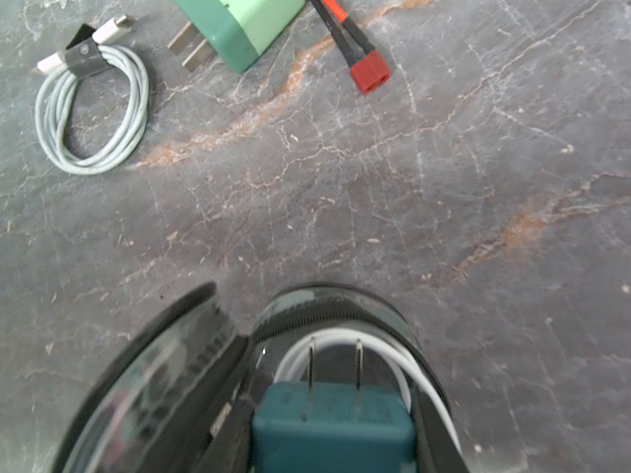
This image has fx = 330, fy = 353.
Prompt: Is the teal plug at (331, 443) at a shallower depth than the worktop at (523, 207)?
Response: Yes.

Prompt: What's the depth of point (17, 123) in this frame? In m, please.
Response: 0.203 m.

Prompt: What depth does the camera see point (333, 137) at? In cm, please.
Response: 14.6 cm.

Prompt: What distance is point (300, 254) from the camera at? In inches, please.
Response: 5.7 in.

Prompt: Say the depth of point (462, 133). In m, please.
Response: 0.132 m.

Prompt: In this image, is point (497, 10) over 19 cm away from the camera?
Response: No.

